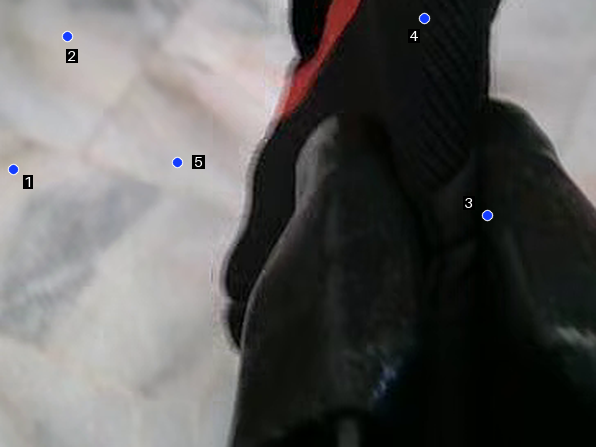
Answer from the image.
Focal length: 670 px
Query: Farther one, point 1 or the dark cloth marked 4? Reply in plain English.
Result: Point 1 is farther.
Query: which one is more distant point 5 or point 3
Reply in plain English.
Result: Point 5, it's more distant.
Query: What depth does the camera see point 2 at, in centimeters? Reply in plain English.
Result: Approximately 99.3 cm.
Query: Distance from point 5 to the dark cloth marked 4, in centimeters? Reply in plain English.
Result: About 83.8 cm apart.
